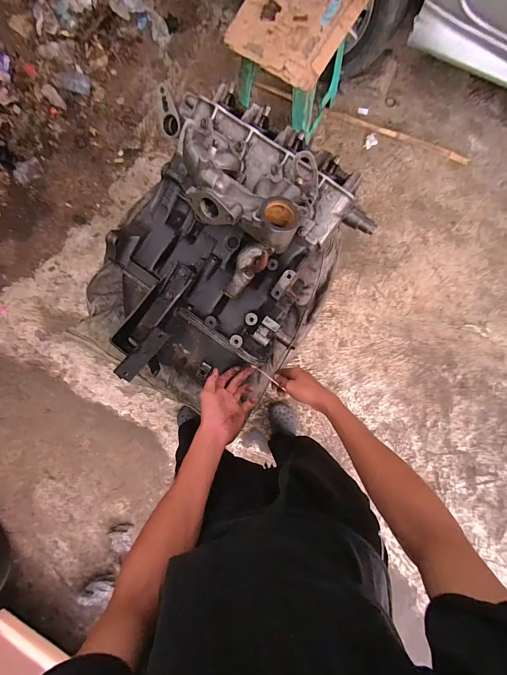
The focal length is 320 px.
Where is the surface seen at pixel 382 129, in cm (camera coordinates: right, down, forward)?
(48.4, -79.1, 139.4)

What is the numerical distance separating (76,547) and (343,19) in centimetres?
193.2

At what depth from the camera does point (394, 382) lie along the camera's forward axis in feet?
4.270

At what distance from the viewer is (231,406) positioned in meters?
0.583

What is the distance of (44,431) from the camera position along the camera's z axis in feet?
4.181

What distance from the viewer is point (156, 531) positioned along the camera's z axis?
1.232 ft

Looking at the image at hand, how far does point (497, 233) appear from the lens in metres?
1.343

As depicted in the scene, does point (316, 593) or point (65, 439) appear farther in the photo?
point (65, 439)

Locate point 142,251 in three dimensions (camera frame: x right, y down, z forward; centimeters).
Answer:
(-22.2, -16.4, 63.6)

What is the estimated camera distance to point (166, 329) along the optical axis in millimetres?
642

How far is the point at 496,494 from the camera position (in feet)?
4.223

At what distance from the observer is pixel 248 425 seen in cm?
129.9

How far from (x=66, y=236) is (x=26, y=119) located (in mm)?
474

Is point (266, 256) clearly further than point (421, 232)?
No

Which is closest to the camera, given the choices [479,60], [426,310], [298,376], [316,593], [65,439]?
[316,593]

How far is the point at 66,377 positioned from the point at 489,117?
1.977 m

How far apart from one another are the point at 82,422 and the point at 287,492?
41.77 inches

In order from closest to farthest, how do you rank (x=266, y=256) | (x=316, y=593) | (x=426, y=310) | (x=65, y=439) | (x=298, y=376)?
(x=316, y=593), (x=266, y=256), (x=298, y=376), (x=65, y=439), (x=426, y=310)

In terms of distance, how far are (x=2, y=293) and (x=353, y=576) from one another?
1.526 meters

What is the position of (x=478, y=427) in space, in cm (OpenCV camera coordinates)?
(86.3, 36.2, 132.3)

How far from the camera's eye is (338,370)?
132.5cm

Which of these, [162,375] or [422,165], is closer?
[162,375]

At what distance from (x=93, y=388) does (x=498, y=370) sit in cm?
160.2
